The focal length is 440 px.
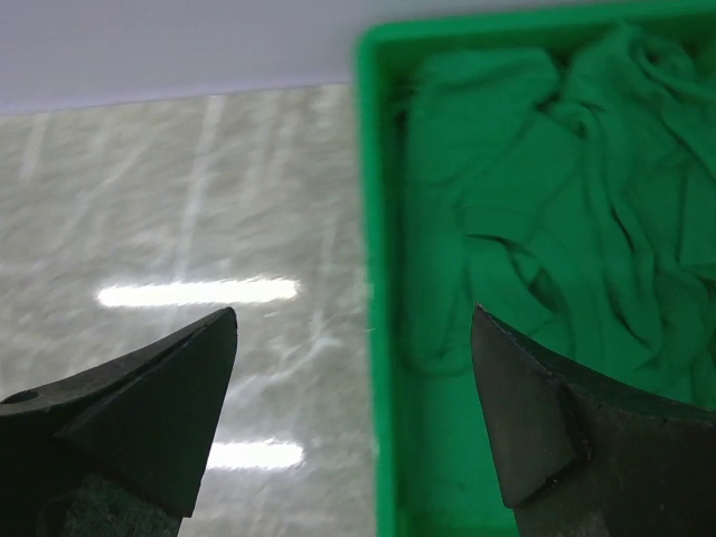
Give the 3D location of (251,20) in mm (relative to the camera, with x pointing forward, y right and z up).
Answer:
(264, -70, 149)

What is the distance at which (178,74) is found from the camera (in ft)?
1.073

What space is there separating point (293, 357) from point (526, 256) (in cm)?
18.5

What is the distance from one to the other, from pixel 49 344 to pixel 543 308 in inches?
15.13

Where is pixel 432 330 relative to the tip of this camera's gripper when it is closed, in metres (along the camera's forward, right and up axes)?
(0.163, 0.052, -0.027)

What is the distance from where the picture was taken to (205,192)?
1.127 ft

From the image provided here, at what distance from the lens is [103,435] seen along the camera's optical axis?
0.249ft

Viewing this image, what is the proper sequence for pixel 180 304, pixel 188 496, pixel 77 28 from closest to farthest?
pixel 188 496, pixel 77 28, pixel 180 304

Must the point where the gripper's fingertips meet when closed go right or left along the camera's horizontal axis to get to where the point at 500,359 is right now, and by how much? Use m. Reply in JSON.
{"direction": "right", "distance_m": 0.041}

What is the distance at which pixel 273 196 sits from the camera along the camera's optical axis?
0.338m

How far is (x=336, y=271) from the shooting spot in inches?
13.09

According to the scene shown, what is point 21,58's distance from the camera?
11.65 inches

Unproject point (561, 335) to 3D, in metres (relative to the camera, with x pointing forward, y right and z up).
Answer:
(0.303, 0.134, -0.048)

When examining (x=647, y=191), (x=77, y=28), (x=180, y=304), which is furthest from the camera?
(x=180, y=304)

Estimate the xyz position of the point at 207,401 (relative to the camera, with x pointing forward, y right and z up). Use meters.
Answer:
(0.124, -0.045, -0.038)

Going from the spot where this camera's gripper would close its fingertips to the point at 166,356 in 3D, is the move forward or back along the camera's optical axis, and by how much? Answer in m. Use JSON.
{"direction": "back", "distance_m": 0.048}

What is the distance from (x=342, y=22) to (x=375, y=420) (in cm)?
24.7

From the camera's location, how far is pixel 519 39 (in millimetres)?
275

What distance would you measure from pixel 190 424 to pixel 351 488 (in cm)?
25.2

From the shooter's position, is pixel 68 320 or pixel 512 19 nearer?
pixel 512 19

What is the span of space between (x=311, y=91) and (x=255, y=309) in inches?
6.82

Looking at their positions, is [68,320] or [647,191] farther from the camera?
[68,320]

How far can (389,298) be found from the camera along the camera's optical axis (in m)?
0.284

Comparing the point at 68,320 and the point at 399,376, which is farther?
the point at 68,320

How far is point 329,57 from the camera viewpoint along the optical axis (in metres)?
0.317

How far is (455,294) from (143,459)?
0.252 metres

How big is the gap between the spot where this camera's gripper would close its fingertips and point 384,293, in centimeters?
12.5
